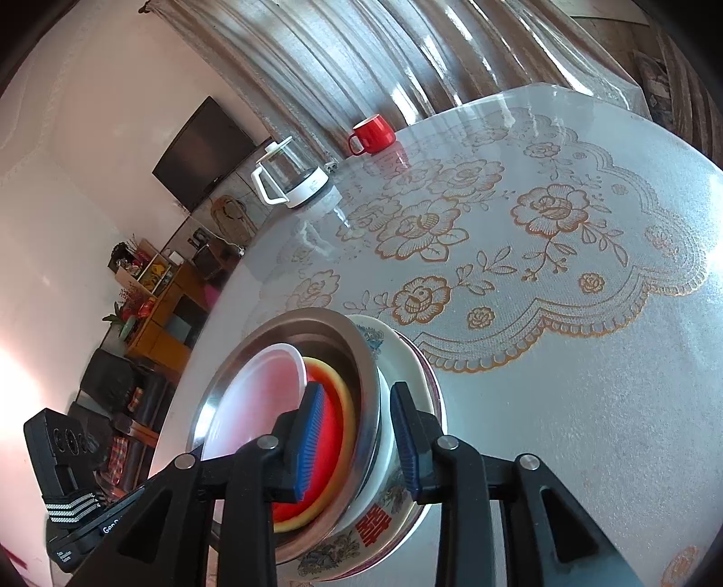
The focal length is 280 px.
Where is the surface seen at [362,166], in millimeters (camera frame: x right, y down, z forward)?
(16, -353, 590)

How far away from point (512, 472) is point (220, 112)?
7.472ft

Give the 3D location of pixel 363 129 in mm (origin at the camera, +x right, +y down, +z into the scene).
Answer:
(19, -451, 563)

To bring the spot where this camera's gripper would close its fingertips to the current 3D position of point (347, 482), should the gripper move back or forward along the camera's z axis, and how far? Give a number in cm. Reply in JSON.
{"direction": "back", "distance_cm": 3.2}

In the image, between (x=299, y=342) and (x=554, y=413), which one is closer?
(x=554, y=413)

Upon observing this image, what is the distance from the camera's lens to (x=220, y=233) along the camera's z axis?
2.24 m

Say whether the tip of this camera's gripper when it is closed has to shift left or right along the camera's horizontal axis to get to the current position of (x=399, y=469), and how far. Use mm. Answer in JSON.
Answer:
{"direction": "right", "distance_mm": 21}

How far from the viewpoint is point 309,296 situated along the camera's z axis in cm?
34.8

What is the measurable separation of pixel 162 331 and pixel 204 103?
2.06 metres

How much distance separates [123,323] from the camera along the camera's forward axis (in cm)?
207.4

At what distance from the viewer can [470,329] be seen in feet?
0.62

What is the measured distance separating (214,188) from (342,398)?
2.42 meters

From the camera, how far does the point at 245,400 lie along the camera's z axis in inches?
7.23

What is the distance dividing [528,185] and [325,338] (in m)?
0.27

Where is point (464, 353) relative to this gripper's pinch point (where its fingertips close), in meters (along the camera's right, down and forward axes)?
(0.074, -0.011, 0.051)

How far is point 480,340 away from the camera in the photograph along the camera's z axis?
0.18 meters

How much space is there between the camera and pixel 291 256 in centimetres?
47.3

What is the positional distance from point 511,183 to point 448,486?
320 millimetres

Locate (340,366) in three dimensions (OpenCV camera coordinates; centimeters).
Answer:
(-0.8, 2.8, 15.0)

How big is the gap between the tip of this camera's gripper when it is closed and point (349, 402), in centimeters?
0.6

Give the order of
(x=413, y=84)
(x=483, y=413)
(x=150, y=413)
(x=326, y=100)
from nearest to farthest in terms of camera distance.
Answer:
(x=483, y=413), (x=413, y=84), (x=326, y=100), (x=150, y=413)

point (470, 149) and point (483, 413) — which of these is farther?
point (470, 149)

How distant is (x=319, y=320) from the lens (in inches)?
6.65

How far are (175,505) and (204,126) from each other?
7.652 feet

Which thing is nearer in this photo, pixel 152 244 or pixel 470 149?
pixel 470 149

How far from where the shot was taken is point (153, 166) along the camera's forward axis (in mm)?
1745

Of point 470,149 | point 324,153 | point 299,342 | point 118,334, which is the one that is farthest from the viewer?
point 118,334
